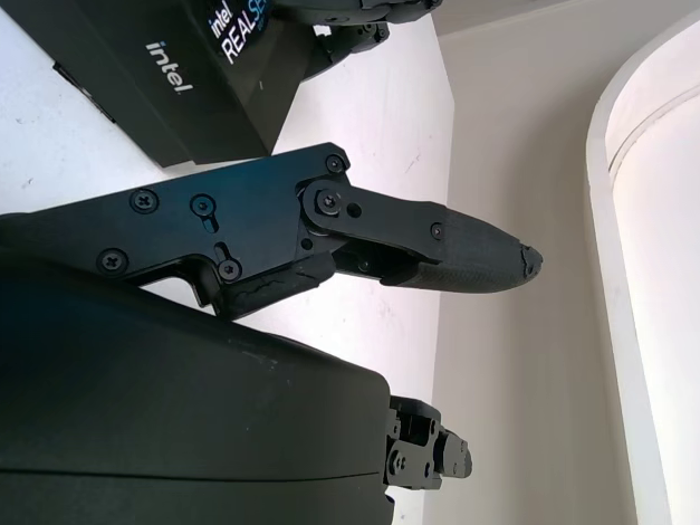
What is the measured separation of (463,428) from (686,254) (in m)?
0.440

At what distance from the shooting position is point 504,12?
1.083m

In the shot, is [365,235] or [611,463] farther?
[611,463]

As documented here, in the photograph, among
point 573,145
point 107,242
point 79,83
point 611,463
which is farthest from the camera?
point 573,145

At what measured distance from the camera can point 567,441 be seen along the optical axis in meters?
0.596

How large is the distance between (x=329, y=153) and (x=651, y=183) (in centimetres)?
84.6

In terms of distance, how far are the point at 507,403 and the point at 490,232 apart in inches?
24.52

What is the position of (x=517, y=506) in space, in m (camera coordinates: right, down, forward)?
(0.226, 0.330, 0.582)

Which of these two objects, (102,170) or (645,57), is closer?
(102,170)

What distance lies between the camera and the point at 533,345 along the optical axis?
67.9 centimetres

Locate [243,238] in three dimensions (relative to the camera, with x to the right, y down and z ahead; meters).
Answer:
(-0.019, -0.004, 0.078)

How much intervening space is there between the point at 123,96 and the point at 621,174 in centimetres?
83.4

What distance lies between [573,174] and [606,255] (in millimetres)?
255

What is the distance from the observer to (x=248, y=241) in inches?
3.07

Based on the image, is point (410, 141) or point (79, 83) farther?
point (410, 141)

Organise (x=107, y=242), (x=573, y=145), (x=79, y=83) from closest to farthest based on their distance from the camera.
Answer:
1. (x=107, y=242)
2. (x=79, y=83)
3. (x=573, y=145)

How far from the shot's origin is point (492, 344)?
0.703 m

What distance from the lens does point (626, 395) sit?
1.653 ft

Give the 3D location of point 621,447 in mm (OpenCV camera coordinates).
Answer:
(325, 222, 513)

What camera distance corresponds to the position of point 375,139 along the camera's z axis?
50.7 centimetres

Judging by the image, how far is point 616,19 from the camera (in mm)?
929

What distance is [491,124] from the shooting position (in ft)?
3.021

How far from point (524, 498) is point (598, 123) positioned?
23.15 inches
